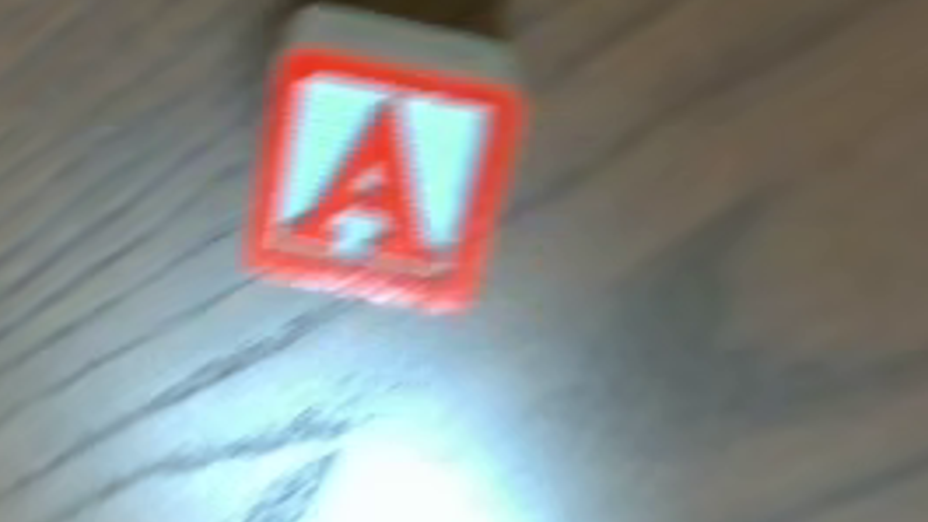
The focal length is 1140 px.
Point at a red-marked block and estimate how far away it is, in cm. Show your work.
Pixel: (393, 113)
Endpoints: (356, 294), (413, 27)
Size in pixels = √((413 - 356)² + (294 - 27)²) = 273 px
Physical size ≈ 3.4 cm
Depth = focal length · physical size / size in pixels = 1140 · 3.4 / 273 = 14.2 cm
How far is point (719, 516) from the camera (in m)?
0.19
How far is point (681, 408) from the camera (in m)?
0.18
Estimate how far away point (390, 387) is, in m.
0.18
